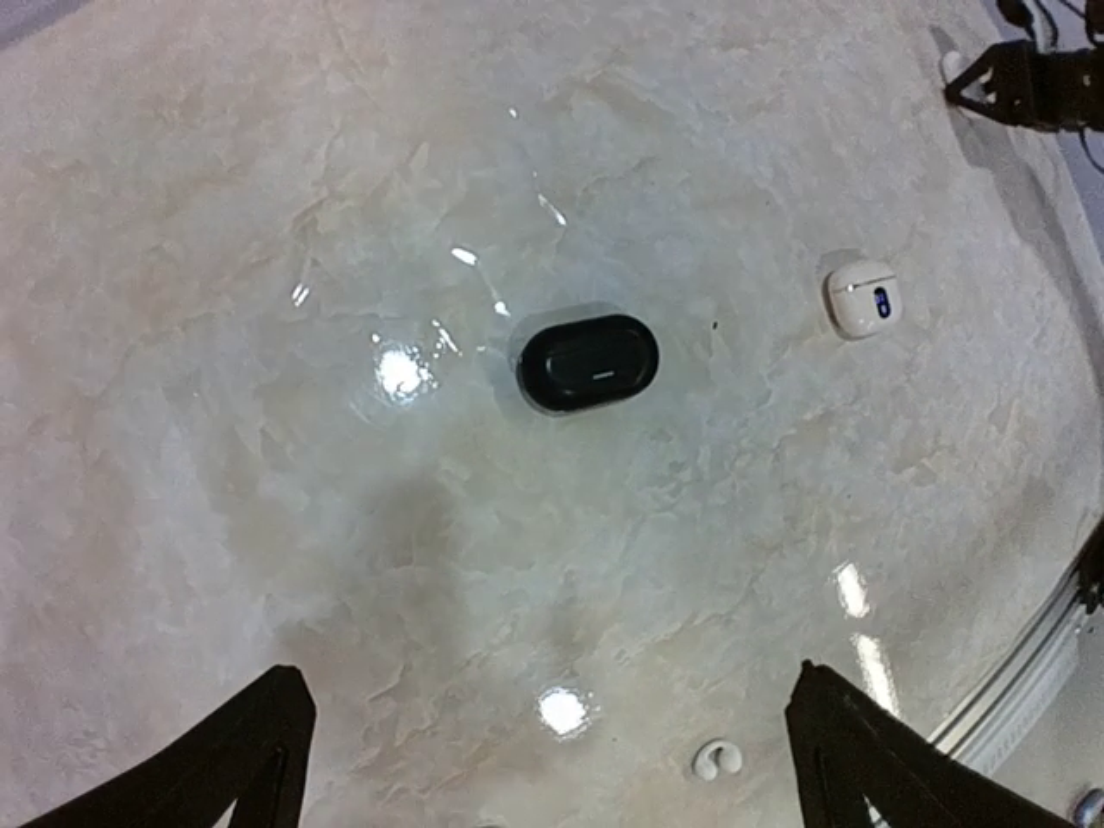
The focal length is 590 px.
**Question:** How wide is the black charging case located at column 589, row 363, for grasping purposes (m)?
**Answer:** About 0.039 m.

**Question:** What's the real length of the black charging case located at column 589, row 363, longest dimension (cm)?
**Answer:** I'd say 6.8 cm.

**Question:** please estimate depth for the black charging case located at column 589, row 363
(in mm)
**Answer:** Estimated at 263 mm.

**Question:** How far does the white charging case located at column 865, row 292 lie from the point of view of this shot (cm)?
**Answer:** Close to 30.6 cm.

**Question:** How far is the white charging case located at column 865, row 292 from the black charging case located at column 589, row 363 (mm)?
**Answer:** Just about 179 mm.

